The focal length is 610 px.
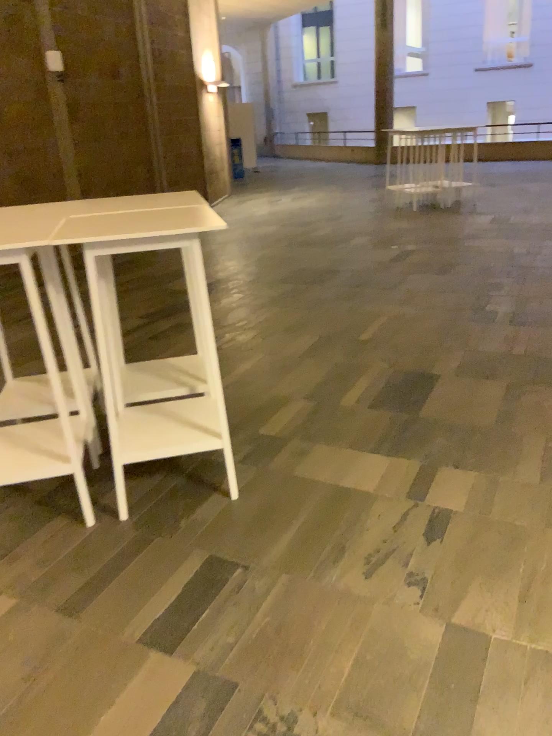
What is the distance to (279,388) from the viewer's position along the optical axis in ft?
12.1

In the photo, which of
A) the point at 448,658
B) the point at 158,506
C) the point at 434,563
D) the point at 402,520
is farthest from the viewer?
the point at 158,506

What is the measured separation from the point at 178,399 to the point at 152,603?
108 cm

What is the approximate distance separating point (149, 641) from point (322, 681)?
562 millimetres

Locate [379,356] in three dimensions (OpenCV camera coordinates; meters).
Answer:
(0.69, -0.02, 4.06)

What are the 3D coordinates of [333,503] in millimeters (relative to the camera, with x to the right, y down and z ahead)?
(246, 600, 2574)

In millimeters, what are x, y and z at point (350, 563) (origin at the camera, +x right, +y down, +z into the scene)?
(274, 735, 2217)

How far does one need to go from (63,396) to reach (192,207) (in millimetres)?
931

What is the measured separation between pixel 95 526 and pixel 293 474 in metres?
0.88

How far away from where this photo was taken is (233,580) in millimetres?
2174

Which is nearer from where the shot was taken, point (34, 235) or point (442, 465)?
point (34, 235)

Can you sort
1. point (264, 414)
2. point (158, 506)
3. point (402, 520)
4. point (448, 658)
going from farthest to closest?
point (264, 414) → point (158, 506) → point (402, 520) → point (448, 658)

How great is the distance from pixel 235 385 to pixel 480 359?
157 cm

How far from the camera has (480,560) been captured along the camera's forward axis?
2184mm

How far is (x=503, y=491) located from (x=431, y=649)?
914 mm

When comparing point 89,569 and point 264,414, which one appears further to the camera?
point 264,414

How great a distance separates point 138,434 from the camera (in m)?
2.64

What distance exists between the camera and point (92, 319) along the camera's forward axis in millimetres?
2629

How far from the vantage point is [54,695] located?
1782 millimetres

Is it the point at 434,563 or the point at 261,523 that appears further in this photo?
the point at 261,523

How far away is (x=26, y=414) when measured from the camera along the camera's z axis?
2.96 metres

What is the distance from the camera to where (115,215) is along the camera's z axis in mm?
2463

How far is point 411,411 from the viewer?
10.9ft
